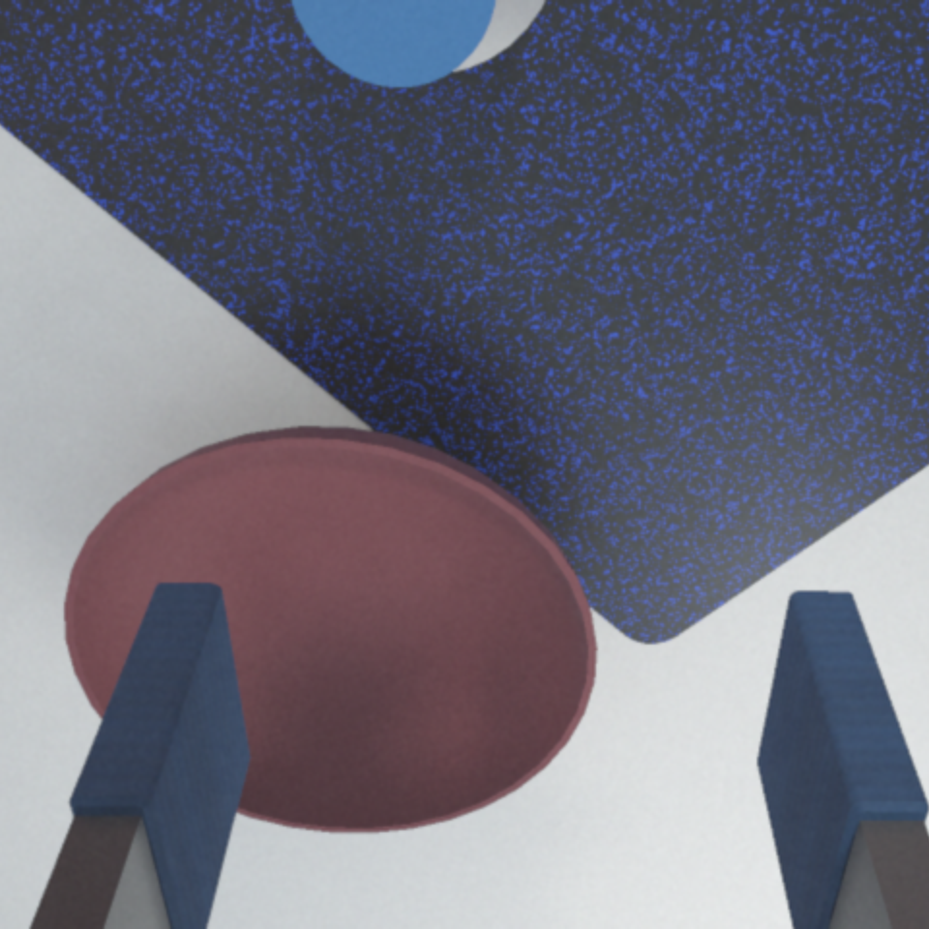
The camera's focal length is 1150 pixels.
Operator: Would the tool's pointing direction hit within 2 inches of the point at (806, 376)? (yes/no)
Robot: no
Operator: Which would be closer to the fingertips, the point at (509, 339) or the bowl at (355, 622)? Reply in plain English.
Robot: When the point at (509, 339) and the bowl are compared by distance to the fingertips, the closer is the point at (509, 339).
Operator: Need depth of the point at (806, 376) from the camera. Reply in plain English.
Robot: Measured from the camera, the point at (806, 376) is 14.7 inches away.
